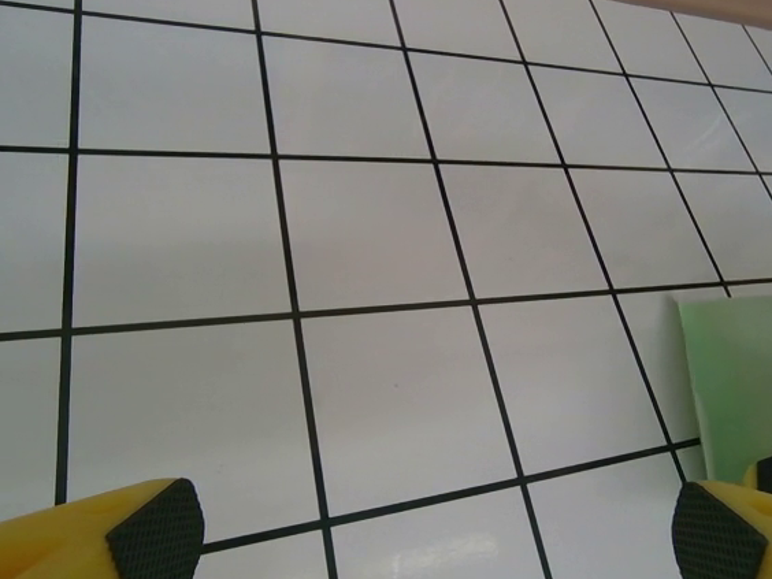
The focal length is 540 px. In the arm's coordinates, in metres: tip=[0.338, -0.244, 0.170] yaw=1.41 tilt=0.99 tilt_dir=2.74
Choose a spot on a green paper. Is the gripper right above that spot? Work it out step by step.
Green paper: pixel (735, 336)
Spot straight below the gripper: (306, 558)
Offset right in the image ≈ 0.261 m
Offset up in the image ≈ 0.137 m
Image right, in the arm's axes = (cos(yaw), sin(yaw)) = (cos(1.41), sin(1.41)) = (0.160, 0.987)
Image up, in the arm's axes = (-sin(yaw), cos(yaw)) = (-0.987, 0.160)
Move = offset right * image right + offset up * image up = 0.261 * (0.160, 0.987) + 0.137 * (-0.987, 0.160) = (-0.093, 0.280) m
Goal = tip + move = (0.338, -0.244) + (-0.093, 0.280) = (0.245, 0.036) m
Length of the move = sqrt((-0.093)^2 + 0.280^2) = 0.295 m
Lined up (within 0.02 m)? 0.295 >= 0.02, so no
